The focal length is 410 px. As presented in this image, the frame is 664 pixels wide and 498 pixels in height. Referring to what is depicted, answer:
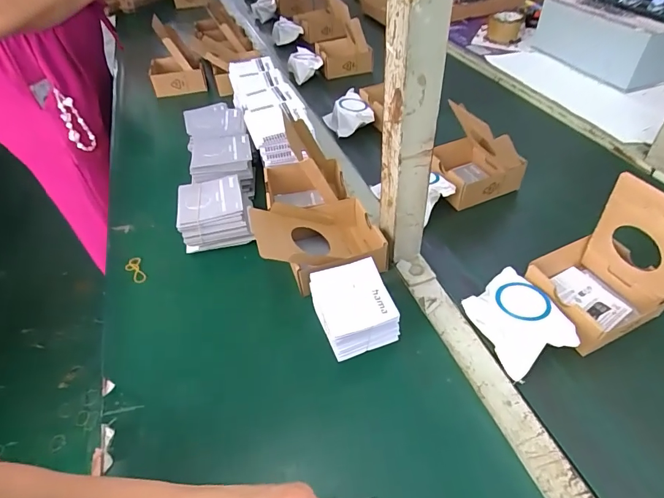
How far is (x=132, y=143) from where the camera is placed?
1.162 meters

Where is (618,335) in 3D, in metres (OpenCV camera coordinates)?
(0.297, 0.089, 0.429)

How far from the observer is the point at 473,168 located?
67.1cm

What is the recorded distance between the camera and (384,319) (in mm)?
417

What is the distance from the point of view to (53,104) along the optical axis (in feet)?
2.610

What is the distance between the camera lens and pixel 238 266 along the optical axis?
55.1cm

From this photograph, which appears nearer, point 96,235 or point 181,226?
point 181,226

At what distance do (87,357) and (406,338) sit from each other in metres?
1.180

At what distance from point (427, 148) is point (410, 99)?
6.2cm

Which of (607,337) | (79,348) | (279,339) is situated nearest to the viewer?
(607,337)

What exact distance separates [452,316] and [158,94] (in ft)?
2.579

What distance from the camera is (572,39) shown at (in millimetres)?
848

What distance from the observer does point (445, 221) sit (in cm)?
61.4

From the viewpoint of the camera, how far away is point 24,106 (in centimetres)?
80.1

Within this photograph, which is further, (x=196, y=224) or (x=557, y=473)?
(x=196, y=224)

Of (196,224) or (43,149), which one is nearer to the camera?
(196,224)

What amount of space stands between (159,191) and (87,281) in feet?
1.998

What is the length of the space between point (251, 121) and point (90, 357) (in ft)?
3.380

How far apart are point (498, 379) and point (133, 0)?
1489 millimetres

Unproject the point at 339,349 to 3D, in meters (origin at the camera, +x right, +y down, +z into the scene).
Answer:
(0.008, 0.104, 0.430)

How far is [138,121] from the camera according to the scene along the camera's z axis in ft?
3.743

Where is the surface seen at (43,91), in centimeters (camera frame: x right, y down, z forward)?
(-54.3, -29.6, 78.0)

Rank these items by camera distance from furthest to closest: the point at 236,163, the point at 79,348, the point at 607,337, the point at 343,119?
the point at 79,348 > the point at 343,119 > the point at 236,163 > the point at 607,337
